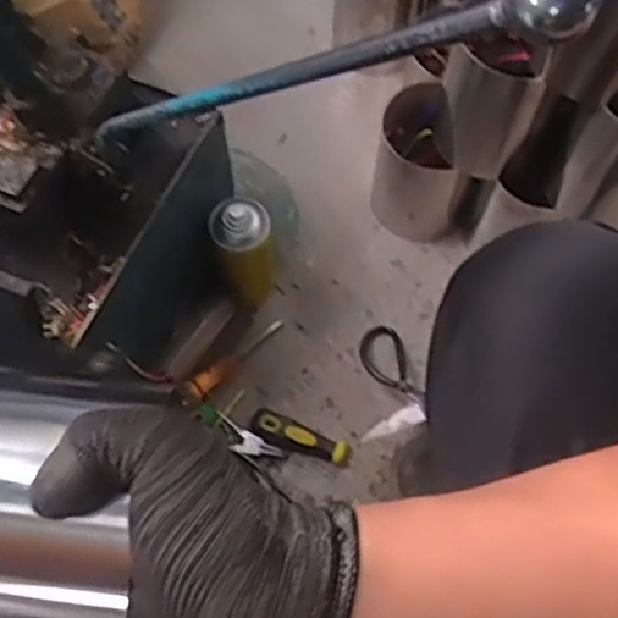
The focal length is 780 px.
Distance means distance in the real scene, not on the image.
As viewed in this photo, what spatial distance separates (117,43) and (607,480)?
2.995 ft

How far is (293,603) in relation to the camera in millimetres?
276

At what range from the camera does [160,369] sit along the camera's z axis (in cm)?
82.2

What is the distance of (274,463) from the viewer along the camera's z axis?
84.9 cm

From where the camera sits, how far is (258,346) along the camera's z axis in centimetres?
90.6

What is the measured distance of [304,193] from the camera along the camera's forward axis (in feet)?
3.286

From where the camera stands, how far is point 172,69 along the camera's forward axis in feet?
3.526

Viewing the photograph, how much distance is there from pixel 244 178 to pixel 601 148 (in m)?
0.427

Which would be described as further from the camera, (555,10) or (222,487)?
(222,487)

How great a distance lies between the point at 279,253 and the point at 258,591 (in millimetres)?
686

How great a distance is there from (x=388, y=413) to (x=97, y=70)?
0.478 metres

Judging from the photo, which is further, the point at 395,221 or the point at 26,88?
the point at 395,221

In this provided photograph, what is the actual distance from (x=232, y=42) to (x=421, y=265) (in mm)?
479

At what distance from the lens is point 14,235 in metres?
0.651

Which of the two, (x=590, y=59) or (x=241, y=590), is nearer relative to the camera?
(x=241, y=590)

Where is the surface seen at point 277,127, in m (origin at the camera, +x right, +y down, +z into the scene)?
(-0.040, -0.236, 0.998)

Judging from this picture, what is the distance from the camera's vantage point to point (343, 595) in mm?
281

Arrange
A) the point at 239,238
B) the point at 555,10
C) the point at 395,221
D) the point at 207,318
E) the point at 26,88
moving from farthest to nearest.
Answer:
the point at 395,221 → the point at 207,318 → the point at 239,238 → the point at 26,88 → the point at 555,10

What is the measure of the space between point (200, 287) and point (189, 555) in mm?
629

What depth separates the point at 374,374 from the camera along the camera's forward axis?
0.884m

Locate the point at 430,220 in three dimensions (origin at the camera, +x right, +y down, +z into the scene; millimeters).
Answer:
(149, -109, 959)

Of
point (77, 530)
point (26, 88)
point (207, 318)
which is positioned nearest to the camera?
point (77, 530)

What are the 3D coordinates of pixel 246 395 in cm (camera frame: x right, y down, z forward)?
(-7.1, 9.7, 88.2)
